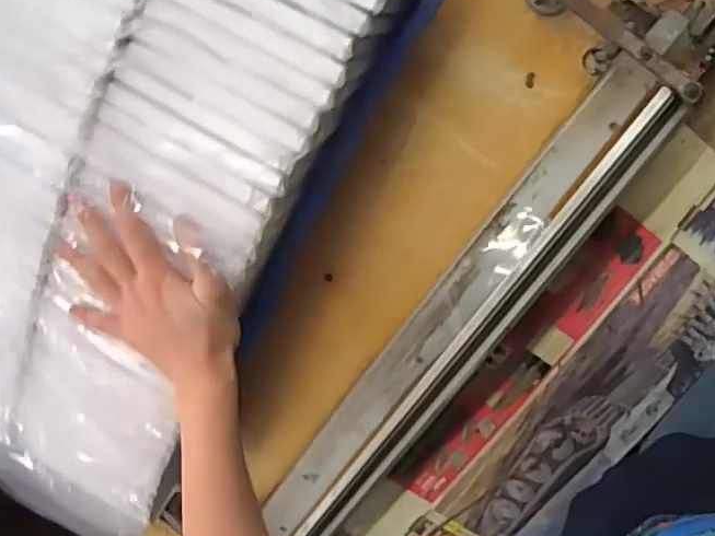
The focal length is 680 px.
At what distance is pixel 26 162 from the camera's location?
1.554 ft

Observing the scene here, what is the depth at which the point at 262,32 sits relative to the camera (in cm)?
41.5

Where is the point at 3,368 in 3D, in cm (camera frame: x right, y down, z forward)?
(-30.9, 8.3, 51.7)

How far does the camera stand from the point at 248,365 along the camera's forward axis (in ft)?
2.20

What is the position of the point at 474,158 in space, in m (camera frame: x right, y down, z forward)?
(0.098, -0.092, 0.559)

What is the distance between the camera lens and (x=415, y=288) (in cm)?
60.1

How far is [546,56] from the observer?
0.53 m

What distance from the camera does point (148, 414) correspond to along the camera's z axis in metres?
0.52

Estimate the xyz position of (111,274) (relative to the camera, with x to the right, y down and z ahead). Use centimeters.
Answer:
(-18.8, 0.5, 48.6)

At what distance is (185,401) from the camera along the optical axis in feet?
1.54

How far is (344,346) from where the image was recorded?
2.084 feet

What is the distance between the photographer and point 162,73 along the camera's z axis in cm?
44.3
